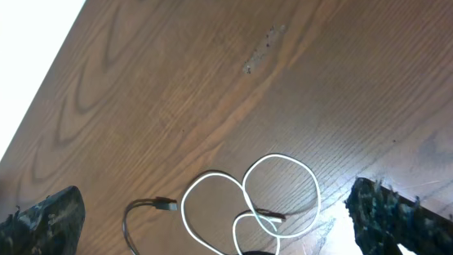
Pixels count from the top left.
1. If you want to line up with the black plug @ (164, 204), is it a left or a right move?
Left
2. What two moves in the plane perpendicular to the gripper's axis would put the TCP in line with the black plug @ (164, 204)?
Left 78 mm, down 254 mm
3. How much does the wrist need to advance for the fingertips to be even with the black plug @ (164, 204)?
Approximately 274 mm
